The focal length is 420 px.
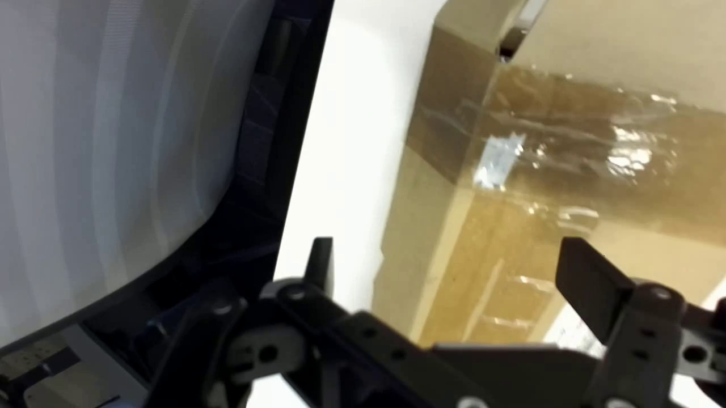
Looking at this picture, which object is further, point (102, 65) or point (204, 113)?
point (204, 113)

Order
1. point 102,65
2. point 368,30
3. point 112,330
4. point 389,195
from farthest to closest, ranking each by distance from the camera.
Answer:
1. point 112,330
2. point 102,65
3. point 389,195
4. point 368,30

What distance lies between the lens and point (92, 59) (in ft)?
1.032

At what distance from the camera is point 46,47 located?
0.934ft

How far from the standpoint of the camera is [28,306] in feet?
1.350

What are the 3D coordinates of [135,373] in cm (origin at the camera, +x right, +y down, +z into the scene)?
(-41.0, 29.8, 74.1)

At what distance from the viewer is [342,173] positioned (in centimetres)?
27.5

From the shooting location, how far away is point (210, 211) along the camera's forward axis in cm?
58.7

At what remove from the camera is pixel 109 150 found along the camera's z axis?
1.248ft

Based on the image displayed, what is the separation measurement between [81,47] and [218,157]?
0.262 meters

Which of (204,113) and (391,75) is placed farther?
(204,113)

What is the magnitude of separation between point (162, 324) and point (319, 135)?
0.735 m

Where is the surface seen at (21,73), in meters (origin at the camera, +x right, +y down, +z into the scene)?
(-0.235, -0.090, 0.285)

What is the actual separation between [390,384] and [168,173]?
46.0cm

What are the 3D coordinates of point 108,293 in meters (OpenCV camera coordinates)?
(-0.297, 0.102, 0.480)

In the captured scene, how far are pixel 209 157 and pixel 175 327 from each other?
1.544ft

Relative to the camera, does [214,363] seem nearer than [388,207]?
Yes

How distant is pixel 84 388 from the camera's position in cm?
126.4

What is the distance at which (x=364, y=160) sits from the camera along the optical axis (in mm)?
264

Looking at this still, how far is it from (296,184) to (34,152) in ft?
0.706

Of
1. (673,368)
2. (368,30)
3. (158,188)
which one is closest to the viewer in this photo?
(673,368)

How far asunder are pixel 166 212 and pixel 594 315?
1.578 feet

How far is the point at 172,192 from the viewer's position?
0.495 metres
